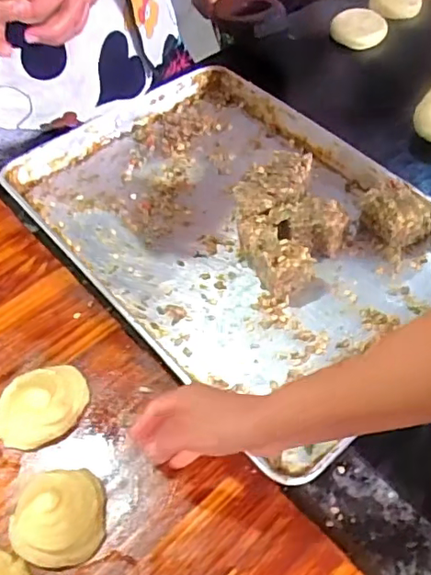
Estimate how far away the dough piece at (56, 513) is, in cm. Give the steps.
Endpoints: (56, 470), (56, 569)
Actual span ~ 8.8 cm
Span in pixels = 569 - 470 = 99 px
Focal length ~ 550 px
Depth = focal length * actual span / span in pixels = 550 * 8.8 / 99 = 48.9 cm
